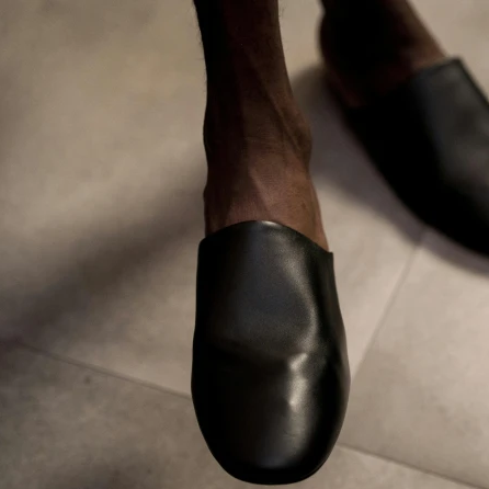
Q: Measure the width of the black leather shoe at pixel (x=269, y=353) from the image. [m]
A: 0.097
